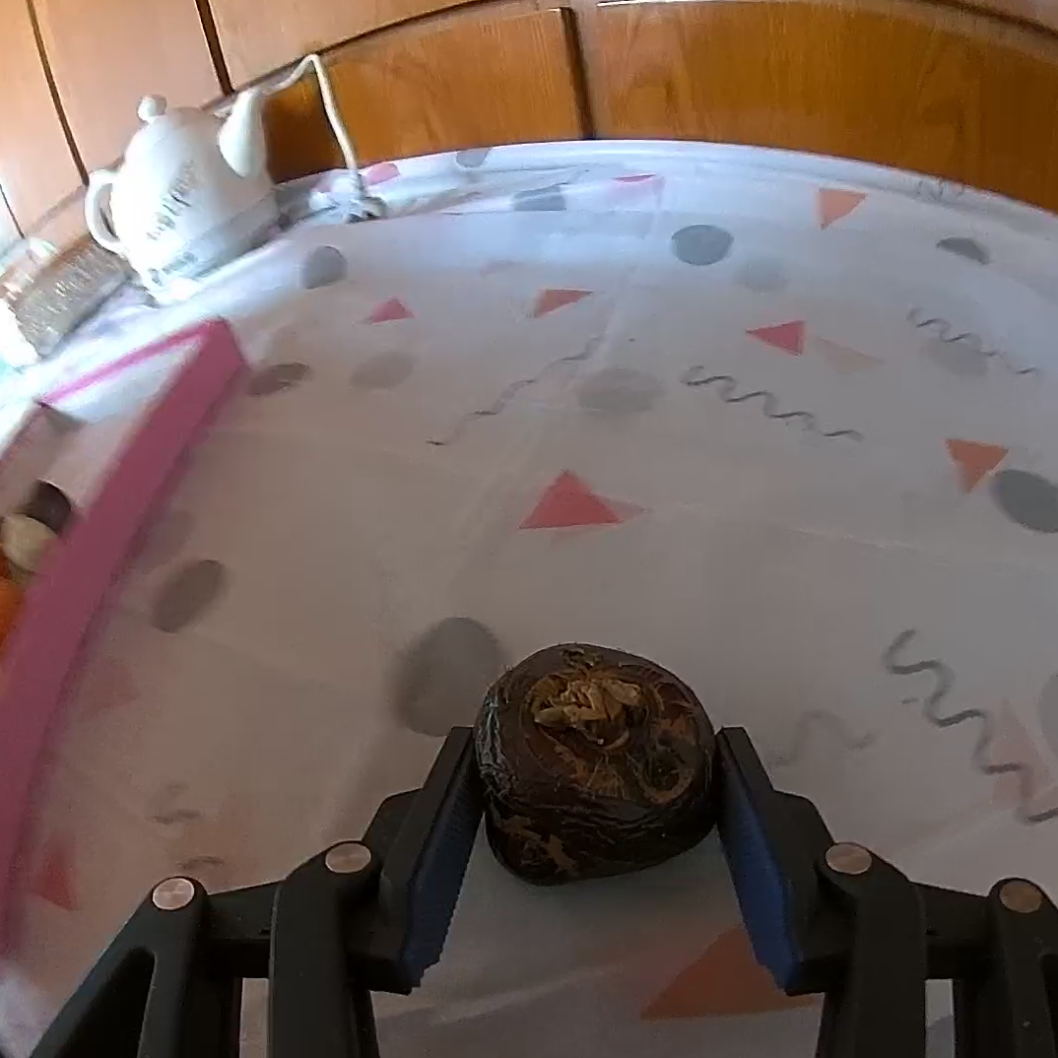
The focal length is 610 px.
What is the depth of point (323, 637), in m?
0.153
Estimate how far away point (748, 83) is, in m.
0.297
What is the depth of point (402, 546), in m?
0.171
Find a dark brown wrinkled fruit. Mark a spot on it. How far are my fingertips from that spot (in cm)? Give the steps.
Where the fingertips would meet: pixel (600, 747), depth ~ 12.9 cm
Dark brown wrinkled fruit: pixel (595, 748), depth ~ 10.2 cm
Ahead = object depth - fingertip depth = 10.2 - 12.9 = -2.7 cm
Right of the fingertips ~ -0.1 cm
Down from the fingertips ~ -0.8 cm
Straight-line distance = sqrt(ahead**2 + right**2 + down**2) = sqrt((-2.7)**2 + (-0.1)**2 + (-0.8)**2) = 2.8 cm
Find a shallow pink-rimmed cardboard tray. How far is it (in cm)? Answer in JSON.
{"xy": [107, 436], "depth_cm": 24.5}
